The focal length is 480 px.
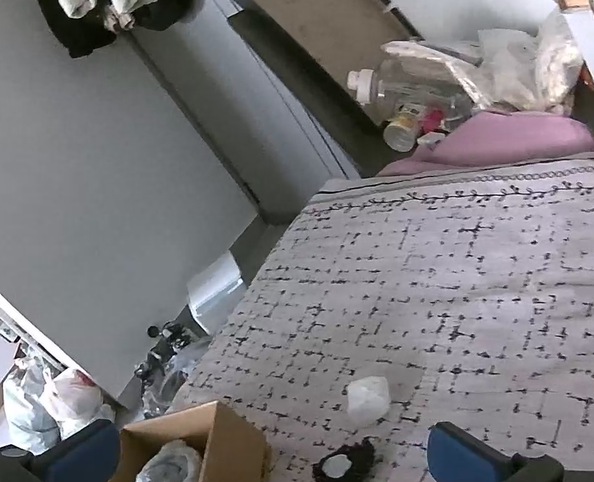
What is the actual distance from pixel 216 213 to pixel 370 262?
1.227 metres

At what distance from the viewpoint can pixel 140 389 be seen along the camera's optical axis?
1.483 meters

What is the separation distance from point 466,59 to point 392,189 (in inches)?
11.82

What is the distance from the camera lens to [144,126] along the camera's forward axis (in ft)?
5.137

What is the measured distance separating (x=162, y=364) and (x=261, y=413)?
98.2cm

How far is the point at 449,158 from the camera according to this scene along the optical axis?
2.344 feet

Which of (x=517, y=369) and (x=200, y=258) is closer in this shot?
(x=517, y=369)

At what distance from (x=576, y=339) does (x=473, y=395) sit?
10.5 cm

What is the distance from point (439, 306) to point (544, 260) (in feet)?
0.408

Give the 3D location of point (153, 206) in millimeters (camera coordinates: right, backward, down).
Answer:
(-485, -1584, -126)

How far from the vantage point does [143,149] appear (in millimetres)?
1561

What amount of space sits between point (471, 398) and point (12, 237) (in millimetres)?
1320

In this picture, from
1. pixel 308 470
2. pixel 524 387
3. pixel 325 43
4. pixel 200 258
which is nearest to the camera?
pixel 524 387

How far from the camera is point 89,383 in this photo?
1.413 metres

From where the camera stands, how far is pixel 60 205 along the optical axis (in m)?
1.350

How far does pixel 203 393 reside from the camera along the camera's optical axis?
23.44 inches

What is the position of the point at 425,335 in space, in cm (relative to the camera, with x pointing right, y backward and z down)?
(13.3, -47.5, 9.5)

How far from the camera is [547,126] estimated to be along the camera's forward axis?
0.606 metres

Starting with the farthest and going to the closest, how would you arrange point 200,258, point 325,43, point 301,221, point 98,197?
1. point 200,258
2. point 98,197
3. point 325,43
4. point 301,221

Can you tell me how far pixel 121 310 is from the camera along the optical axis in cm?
148.5

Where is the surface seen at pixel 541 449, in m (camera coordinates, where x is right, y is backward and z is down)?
(0.189, -0.304, 0.151)

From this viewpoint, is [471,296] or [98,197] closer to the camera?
[471,296]
